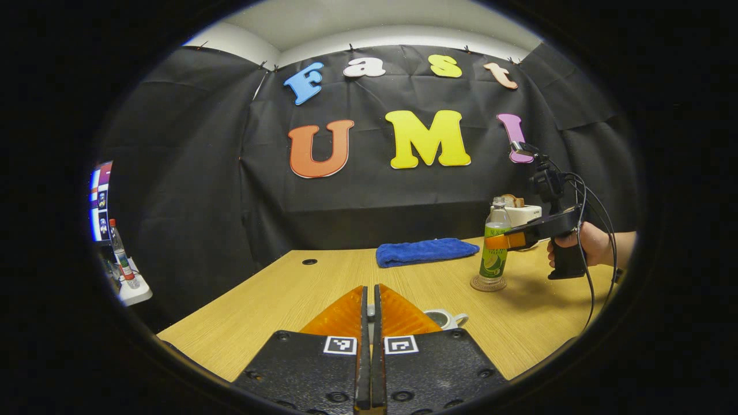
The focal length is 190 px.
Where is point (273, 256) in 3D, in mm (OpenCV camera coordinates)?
(-446, 236, 752)

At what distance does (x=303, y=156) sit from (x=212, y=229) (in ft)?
1.73

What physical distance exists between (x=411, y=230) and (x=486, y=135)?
0.58m

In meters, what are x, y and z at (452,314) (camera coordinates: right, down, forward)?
(0.142, 0.199, 0.247)

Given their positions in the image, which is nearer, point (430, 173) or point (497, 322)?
point (497, 322)

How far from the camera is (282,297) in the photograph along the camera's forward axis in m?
0.34

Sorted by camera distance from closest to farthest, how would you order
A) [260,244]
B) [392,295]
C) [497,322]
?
1. [392,295]
2. [497,322]
3. [260,244]

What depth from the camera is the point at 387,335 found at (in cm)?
7.7

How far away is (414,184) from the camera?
0.68m

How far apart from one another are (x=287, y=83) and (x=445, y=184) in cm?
103.6

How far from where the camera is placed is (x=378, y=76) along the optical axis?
67.0cm

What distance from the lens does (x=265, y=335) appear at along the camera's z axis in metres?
0.19

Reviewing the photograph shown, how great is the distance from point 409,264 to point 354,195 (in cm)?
35.6

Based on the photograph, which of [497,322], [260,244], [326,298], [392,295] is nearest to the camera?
[392,295]

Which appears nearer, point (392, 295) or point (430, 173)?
point (392, 295)

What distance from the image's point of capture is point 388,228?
0.70m

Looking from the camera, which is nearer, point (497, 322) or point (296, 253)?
point (497, 322)

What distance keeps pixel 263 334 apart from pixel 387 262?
1.314ft

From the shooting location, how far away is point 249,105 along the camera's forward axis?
0.67m

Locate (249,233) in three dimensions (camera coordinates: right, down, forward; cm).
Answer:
(-55.0, 11.3, 71.5)

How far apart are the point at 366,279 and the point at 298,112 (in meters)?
0.86

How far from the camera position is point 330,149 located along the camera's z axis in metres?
0.71

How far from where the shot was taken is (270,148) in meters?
0.71
